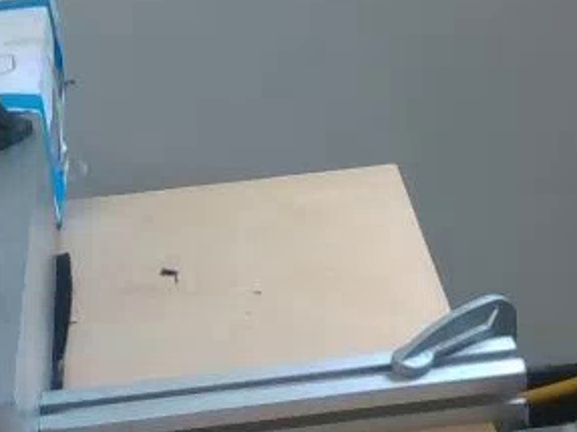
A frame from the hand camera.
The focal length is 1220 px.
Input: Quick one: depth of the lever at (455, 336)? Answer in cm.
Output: ~61.1cm
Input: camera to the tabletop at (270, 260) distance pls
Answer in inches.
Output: ~29.5in
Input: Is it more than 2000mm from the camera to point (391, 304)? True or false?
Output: false
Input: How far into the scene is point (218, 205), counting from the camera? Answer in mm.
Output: ~805mm
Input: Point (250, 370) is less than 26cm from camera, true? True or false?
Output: false
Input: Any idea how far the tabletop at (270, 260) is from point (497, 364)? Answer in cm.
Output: ~18.9cm
